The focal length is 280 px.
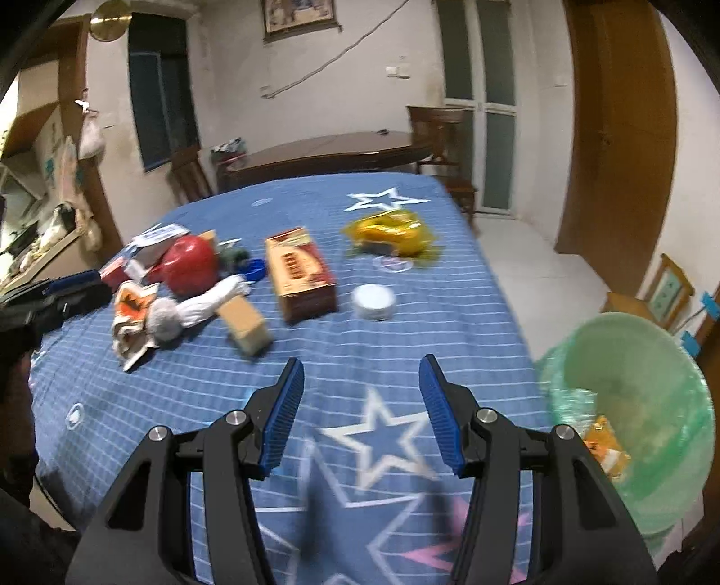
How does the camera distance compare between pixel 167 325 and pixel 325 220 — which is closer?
pixel 167 325

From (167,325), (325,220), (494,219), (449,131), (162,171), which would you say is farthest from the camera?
(494,219)

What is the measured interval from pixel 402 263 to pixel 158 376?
0.277 meters

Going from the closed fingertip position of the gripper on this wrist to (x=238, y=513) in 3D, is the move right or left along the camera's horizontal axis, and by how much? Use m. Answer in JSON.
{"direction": "left", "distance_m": 0.027}

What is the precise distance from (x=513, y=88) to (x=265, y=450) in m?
2.464

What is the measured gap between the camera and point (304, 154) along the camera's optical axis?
1.033 meters

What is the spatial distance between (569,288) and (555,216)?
2.078 ft

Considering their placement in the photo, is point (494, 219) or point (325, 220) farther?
point (494, 219)

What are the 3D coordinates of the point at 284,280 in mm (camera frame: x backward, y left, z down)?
(-245, 70, -17)

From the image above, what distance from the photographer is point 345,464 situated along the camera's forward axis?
0.139 meters

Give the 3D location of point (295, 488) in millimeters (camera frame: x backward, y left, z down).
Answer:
(-127, 38, 107)

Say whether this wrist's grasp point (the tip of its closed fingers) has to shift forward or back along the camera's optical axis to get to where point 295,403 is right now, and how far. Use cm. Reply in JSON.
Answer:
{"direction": "back", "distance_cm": 2.7}

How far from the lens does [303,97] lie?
1681 mm

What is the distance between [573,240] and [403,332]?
198.1 cm

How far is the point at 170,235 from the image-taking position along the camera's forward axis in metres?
0.338

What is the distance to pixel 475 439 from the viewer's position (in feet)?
0.222

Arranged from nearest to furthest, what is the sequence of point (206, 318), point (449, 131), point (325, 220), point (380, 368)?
point (380, 368) → point (206, 318) → point (325, 220) → point (449, 131)

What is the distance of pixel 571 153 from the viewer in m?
1.201

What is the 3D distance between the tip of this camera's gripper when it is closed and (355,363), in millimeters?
71

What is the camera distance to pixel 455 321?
8.76 inches

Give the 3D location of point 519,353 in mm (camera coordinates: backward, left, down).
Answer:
(-188, -123, 42)

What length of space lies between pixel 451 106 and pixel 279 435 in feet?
7.481

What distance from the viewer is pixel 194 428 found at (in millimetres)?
158

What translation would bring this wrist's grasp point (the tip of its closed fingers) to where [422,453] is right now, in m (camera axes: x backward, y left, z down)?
(-0.011, -0.034, 0.053)

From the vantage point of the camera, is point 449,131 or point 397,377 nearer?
point 397,377

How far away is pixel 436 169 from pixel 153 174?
2.012m

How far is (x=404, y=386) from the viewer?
7.06 inches
